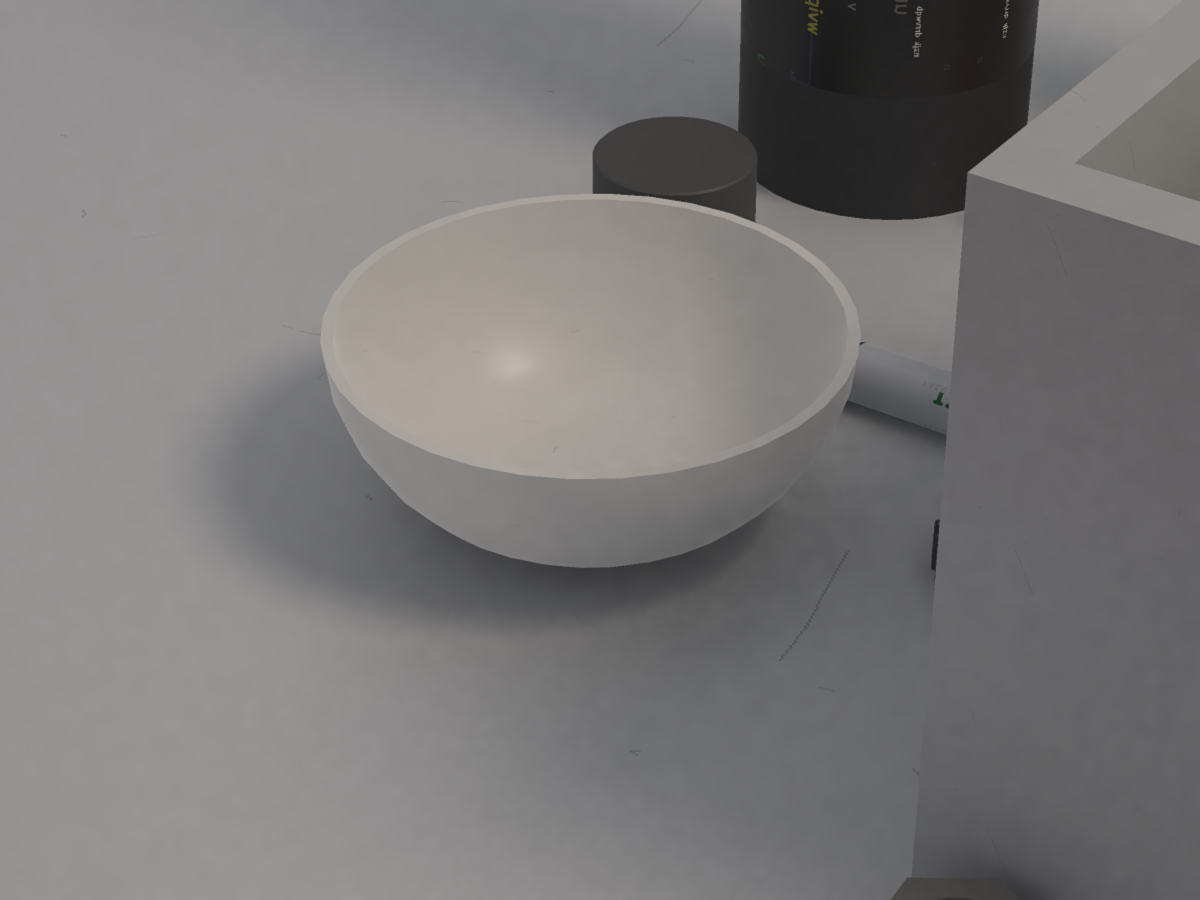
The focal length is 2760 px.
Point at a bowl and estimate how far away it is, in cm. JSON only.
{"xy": [590, 373], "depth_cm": 72.7}
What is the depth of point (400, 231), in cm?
80.9
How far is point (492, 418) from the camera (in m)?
0.717
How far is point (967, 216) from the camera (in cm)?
48.9
